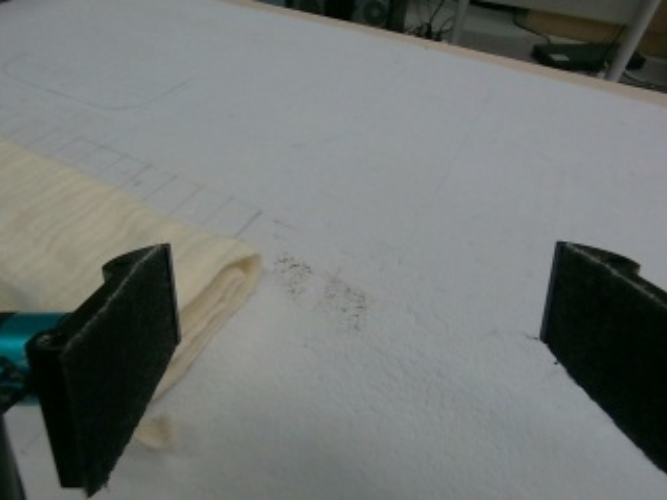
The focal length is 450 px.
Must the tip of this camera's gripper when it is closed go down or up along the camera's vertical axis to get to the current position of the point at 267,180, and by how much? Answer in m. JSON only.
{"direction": "up", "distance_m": 0.046}

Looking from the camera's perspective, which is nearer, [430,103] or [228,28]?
[430,103]

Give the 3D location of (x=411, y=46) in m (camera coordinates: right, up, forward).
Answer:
(0.069, 0.180, 0.403)

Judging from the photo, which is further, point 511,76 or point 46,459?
point 511,76

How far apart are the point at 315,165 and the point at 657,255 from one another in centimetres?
18.2

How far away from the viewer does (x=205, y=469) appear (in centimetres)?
14.4

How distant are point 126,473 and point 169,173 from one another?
16.3cm

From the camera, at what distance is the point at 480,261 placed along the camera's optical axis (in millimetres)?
219

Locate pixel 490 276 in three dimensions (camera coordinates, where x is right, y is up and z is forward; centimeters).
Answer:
(7.3, -1.2, 21.3)

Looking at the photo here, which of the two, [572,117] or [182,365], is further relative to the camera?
[572,117]

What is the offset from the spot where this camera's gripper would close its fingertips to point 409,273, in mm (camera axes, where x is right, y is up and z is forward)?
(31, -5, 98)

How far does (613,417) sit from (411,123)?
0.831 ft

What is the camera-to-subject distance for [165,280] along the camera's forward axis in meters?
0.095

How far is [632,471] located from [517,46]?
7.692 feet

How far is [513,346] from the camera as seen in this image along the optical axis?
18.6 centimetres

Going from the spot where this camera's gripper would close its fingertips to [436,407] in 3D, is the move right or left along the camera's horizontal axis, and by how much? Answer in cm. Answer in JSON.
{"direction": "right", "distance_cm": 3.4}

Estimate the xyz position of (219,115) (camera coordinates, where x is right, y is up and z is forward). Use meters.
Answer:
(-0.077, 0.091, 0.302)

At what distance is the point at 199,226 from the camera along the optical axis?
0.736 feet

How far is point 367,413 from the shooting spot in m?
0.162

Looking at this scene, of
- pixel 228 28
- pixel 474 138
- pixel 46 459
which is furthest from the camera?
pixel 228 28

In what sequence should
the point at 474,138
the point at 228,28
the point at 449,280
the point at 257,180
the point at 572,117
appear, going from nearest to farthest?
1. the point at 449,280
2. the point at 257,180
3. the point at 474,138
4. the point at 572,117
5. the point at 228,28

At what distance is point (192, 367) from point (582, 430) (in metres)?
0.143

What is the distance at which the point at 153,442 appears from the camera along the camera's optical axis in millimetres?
147

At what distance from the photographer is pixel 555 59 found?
6.405 ft

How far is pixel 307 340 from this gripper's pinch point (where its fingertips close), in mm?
77

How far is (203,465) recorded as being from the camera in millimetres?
145

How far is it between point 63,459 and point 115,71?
350 millimetres
